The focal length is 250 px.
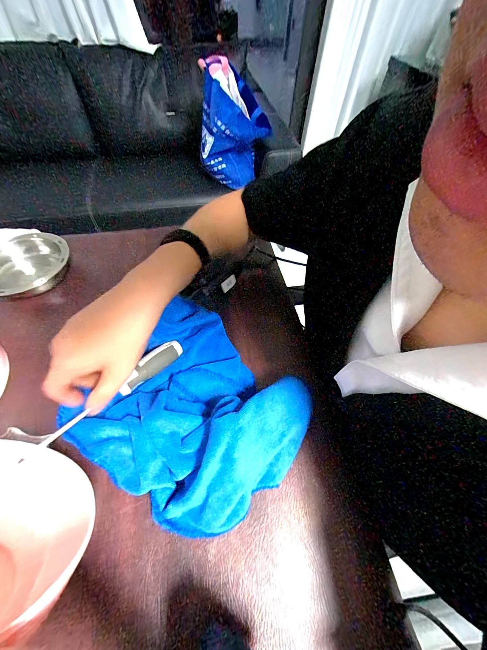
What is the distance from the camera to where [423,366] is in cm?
14.7

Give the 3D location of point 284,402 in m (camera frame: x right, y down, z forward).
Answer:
(0.045, 0.084, 0.269)

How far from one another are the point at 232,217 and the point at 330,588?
1.386 feet

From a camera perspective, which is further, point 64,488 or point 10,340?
point 10,340

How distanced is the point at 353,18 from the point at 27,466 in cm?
242.2

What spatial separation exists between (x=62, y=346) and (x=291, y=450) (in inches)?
9.59

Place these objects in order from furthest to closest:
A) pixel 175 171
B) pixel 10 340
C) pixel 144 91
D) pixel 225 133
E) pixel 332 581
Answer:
pixel 175 171 → pixel 225 133 → pixel 144 91 → pixel 10 340 → pixel 332 581

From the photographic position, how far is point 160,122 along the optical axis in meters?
1.032

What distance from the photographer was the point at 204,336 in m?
0.343

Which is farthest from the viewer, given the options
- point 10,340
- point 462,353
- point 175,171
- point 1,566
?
point 175,171

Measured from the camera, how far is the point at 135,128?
0.934 meters

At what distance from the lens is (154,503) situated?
24.2 cm

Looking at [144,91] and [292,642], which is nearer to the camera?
[292,642]

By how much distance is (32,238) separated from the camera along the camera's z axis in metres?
0.418

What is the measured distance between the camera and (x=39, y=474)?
234 mm

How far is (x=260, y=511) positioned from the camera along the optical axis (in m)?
0.253

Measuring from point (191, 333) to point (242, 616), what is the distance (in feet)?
0.915

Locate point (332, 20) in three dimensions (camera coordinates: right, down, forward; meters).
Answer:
(0.504, -1.725, 1.403)

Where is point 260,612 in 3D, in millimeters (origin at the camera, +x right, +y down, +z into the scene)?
(15, 249, 215)

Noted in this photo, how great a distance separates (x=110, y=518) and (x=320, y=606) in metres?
0.210

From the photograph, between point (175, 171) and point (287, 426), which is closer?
point (287, 426)

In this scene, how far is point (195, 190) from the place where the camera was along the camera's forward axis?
3.921ft

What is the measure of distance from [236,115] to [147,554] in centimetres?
135.7
